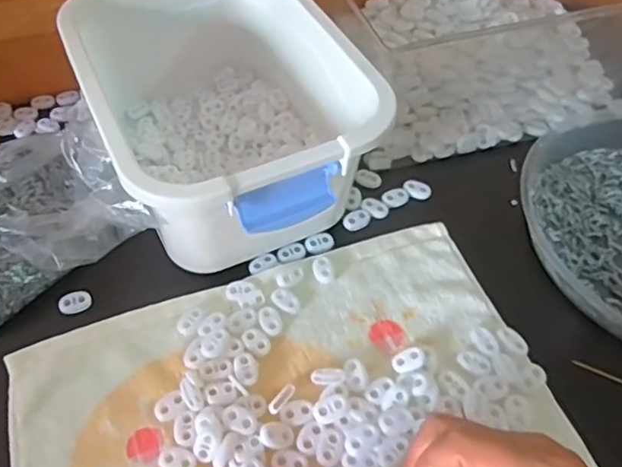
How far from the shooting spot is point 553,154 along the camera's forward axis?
0.539m

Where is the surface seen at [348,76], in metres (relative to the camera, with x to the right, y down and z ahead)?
(0.027, -0.115, 0.435)

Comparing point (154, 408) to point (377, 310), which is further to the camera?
point (377, 310)

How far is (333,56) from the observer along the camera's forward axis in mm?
448

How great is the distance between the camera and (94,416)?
0.382m

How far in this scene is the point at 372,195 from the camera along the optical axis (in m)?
0.517

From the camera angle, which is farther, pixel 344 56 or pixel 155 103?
pixel 155 103

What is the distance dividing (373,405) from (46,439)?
0.675 feet

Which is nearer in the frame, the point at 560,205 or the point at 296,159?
the point at 296,159

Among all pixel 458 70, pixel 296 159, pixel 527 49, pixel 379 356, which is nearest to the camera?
pixel 296 159

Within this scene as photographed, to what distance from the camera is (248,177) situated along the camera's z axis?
1.183 ft

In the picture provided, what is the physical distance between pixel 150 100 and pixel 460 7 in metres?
0.315

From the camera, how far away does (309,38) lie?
46.9 centimetres

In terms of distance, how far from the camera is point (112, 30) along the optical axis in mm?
497

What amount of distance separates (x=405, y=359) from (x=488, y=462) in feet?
0.467

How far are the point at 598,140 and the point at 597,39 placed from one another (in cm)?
13.7

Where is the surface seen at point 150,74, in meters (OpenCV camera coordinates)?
(-0.151, -0.149, 0.542)

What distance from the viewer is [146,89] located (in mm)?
549

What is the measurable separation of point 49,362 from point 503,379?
11.78 inches

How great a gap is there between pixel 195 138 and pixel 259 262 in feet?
0.479

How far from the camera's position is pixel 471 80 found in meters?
0.555

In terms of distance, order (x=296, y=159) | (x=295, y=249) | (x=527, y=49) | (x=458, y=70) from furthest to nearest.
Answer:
(x=527, y=49), (x=458, y=70), (x=295, y=249), (x=296, y=159)

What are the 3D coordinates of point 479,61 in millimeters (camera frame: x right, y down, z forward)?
(153, -158, 555)
